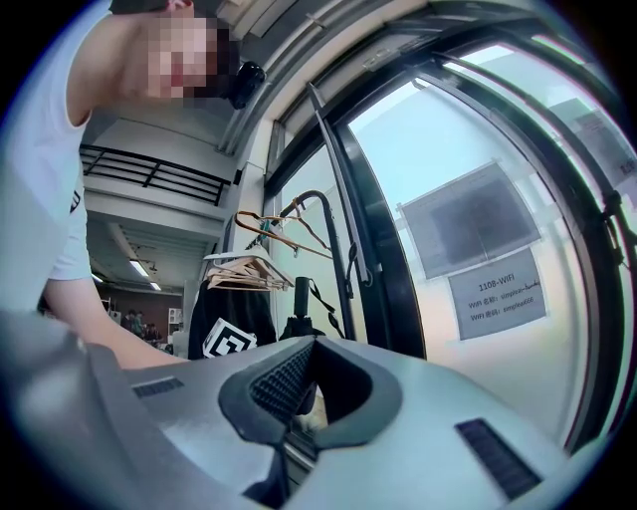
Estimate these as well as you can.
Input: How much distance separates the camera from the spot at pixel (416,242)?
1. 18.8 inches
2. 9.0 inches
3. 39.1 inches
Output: 1. 18.8 inches
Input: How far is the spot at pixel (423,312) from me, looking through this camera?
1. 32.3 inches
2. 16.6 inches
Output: 2. 16.6 inches
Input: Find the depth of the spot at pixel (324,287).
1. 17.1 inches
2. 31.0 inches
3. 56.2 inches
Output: 2. 31.0 inches
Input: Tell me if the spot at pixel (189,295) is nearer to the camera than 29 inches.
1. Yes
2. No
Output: 2. No
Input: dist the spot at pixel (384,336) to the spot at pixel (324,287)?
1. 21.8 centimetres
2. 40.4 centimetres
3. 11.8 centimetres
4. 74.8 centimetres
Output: 2. 40.4 centimetres
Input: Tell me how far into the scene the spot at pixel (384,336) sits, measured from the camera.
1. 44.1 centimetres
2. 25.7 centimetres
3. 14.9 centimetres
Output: 1. 44.1 centimetres
